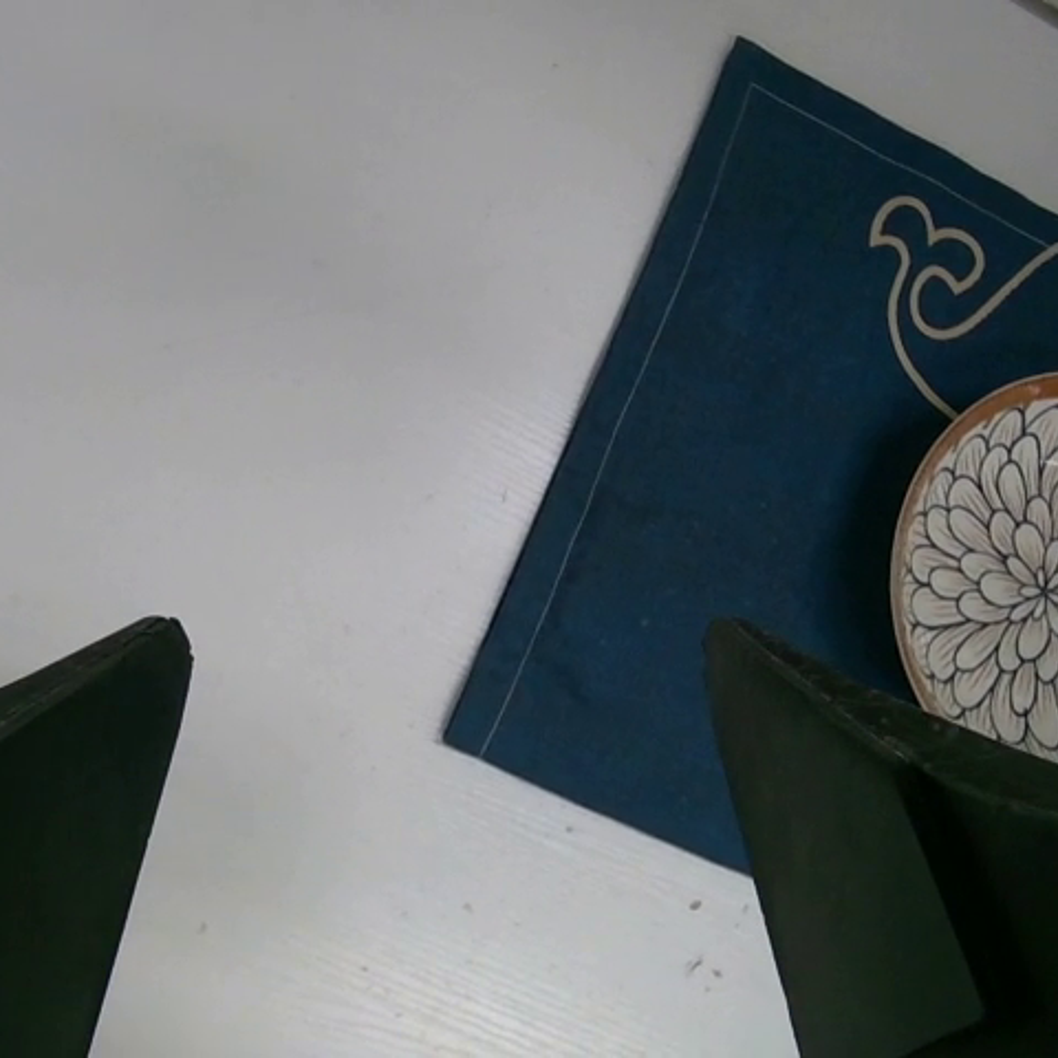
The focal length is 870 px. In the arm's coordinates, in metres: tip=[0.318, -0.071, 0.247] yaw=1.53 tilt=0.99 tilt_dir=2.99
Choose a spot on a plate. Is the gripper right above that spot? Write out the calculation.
Plate: at (1048, 576)
Going straight down, the gripper lands at: (380, 627)
Error right in the image: about 0.327 m
Error up in the image: about 0.021 m
Image right, in the arm's axes = (cos(yaw), sin(yaw)) = (cos(1.53), sin(1.53)) = (0.041, 0.999)
Image up, in the arm's axes = (-sin(yaw), cos(yaw)) = (-0.999, 0.041)
Move = error right * image right + error up * image up = 0.327 * (0.041, 0.999) + 0.021 * (-0.999, 0.041) = (-0.008, 0.328) m
Target = tip + move = (0.318, -0.071) + (-0.008, 0.328) = (0.310, 0.257) m
Distance to move = sqrt((-0.008)^2 + 0.328^2) = 0.328 m
Lined up (within 0.02 m)? 0.328 >= 0.02, so no
